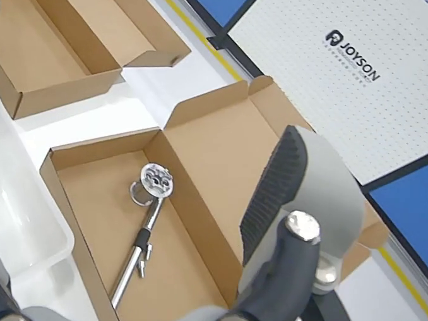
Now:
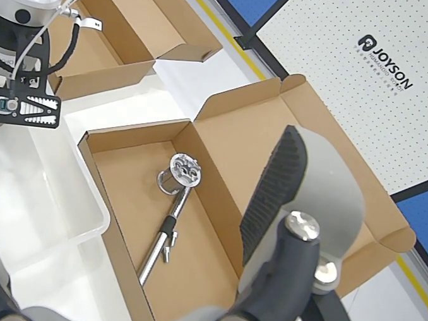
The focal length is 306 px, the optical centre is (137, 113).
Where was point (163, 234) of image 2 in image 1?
[137, 248]
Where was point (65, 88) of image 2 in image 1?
[26, 104]
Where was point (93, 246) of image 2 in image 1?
[63, 268]
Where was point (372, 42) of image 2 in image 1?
[339, 37]
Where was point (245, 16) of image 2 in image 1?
[216, 16]
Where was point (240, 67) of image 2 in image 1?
[215, 69]
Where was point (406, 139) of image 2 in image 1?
[377, 128]
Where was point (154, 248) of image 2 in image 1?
[129, 264]
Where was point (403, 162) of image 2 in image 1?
[376, 151]
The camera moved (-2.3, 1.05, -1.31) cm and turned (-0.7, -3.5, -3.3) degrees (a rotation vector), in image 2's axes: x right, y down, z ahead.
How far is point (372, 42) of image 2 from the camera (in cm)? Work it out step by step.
Match in image 1: (339, 37)
Lens distortion: too large to triangulate
Estimated depth: about 171.3 cm
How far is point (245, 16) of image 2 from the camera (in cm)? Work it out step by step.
Match in image 1: (216, 16)
Lens distortion: small
Without the rotation = (216, 16) rotated by (0.7, 3.5, 3.3) degrees = (242, 15)
Parallax in x = 242 - 245 = -3 px, too small to triangulate
Estimated depth: about 222.8 cm
